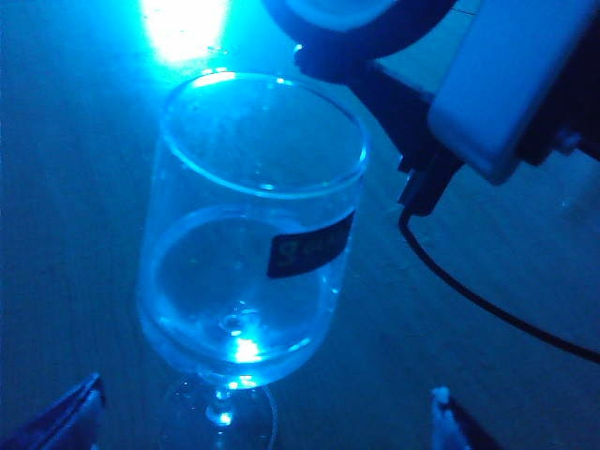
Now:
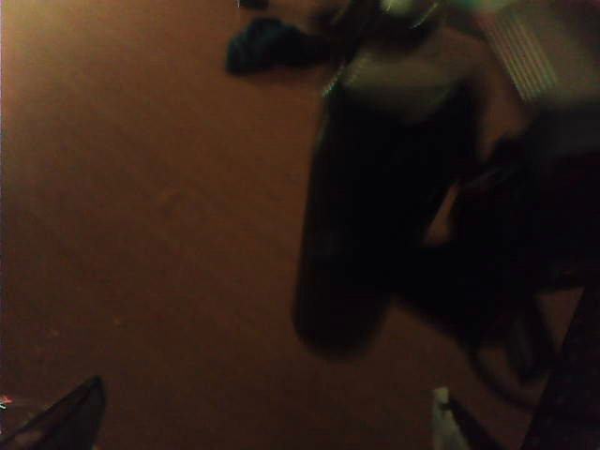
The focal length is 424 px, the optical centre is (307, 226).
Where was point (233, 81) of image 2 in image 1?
hidden
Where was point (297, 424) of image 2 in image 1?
out of view
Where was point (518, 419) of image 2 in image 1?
out of view
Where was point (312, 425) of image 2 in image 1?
out of view
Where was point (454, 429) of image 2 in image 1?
on the gripper
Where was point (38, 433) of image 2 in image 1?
on the gripper
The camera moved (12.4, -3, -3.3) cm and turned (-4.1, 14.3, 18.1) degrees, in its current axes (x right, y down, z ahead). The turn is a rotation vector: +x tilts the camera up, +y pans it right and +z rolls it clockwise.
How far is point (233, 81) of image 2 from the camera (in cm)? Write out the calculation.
In image 1: hidden, so can't triangulate
Depth ≈ 68.5 cm
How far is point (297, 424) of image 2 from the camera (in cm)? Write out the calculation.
In image 1: out of view, so can't triangulate
Depth ≈ 33.3 cm
